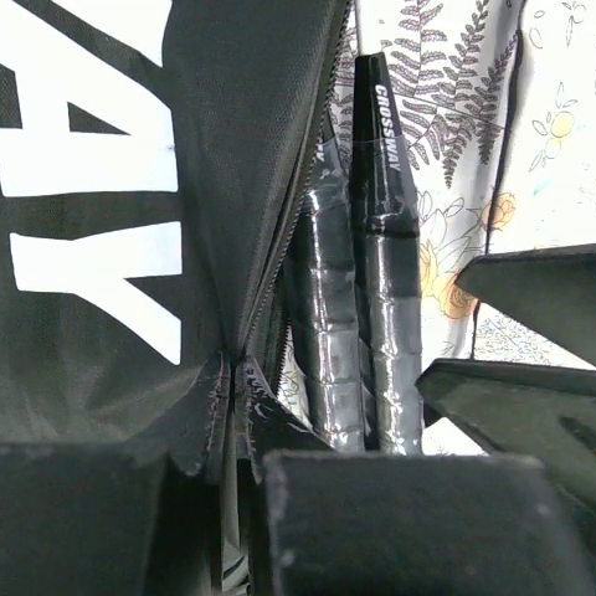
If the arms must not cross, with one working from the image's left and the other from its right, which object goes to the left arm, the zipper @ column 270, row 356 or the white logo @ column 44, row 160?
The white logo
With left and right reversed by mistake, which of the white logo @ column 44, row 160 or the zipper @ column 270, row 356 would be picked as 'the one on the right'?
The white logo
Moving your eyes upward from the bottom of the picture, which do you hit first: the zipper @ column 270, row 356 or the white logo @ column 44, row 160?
The zipper
